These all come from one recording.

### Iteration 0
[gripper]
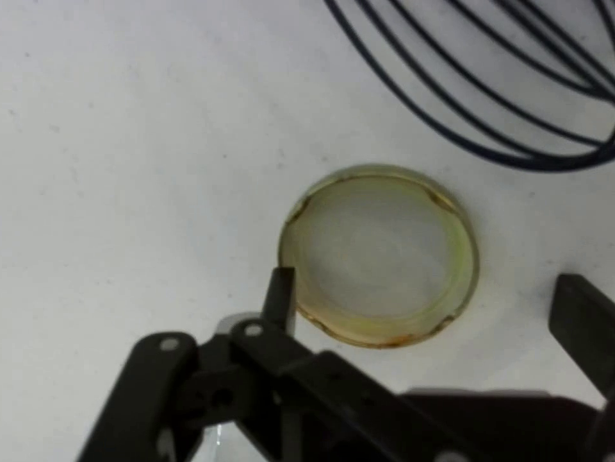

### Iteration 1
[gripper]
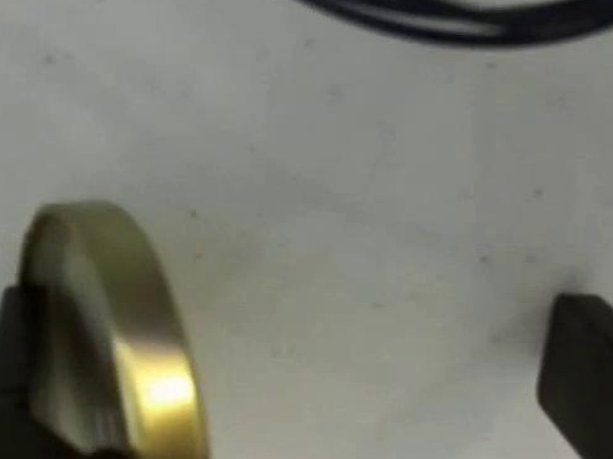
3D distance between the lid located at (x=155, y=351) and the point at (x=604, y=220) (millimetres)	81
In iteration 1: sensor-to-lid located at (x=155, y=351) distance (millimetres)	121
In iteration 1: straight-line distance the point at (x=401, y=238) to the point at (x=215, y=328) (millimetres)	36
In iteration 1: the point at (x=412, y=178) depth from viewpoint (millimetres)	153
